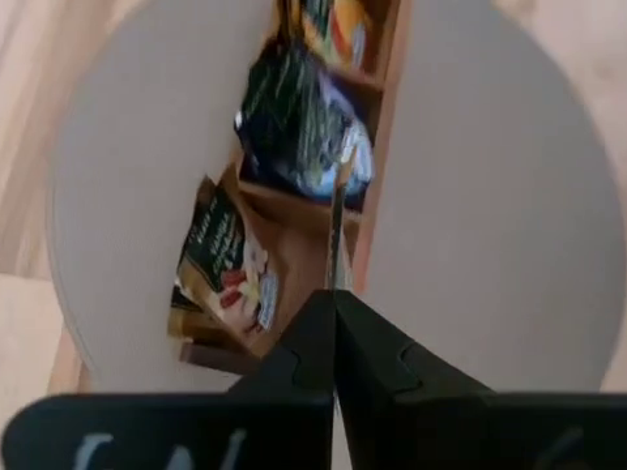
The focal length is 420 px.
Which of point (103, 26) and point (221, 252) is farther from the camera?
point (103, 26)

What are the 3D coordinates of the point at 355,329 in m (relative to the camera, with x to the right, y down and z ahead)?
(0.008, 0.018, 0.081)

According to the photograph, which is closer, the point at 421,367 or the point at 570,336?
the point at 421,367

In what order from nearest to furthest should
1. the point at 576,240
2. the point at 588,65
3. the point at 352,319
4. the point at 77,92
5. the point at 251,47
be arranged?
the point at 352,319, the point at 77,92, the point at 251,47, the point at 576,240, the point at 588,65

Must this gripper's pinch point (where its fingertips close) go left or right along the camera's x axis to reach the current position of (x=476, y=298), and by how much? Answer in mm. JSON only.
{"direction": "right", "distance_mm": 97}

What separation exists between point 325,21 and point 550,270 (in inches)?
8.46

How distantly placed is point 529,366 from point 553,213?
0.106 meters

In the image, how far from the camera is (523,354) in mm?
271

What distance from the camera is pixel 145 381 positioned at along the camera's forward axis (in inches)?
8.41

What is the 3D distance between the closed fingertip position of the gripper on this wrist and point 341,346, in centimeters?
2.8

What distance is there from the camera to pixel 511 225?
28.9cm

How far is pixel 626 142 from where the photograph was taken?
0.333m

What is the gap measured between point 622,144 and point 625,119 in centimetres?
2.3

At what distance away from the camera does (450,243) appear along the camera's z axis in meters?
0.275

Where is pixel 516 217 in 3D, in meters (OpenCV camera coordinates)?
(0.137, -0.012, 0.291)

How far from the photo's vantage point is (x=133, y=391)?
21.2 centimetres

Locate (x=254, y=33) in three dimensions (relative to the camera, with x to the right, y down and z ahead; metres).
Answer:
(-0.039, -0.131, 0.274)

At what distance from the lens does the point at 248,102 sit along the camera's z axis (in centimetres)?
17.7

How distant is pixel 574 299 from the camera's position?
0.289 meters

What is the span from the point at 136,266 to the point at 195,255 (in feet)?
0.283

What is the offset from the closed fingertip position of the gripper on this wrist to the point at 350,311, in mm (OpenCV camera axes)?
(3, -4, -20)

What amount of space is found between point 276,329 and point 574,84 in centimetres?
30.2

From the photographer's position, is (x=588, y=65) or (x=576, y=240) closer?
(x=576, y=240)

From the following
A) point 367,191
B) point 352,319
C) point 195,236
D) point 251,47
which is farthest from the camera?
point 251,47

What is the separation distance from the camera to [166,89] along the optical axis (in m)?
0.251

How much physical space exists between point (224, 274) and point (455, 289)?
0.527 feet

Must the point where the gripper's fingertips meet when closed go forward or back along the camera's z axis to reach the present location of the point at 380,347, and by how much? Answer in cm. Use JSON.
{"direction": "back", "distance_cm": 3.7}
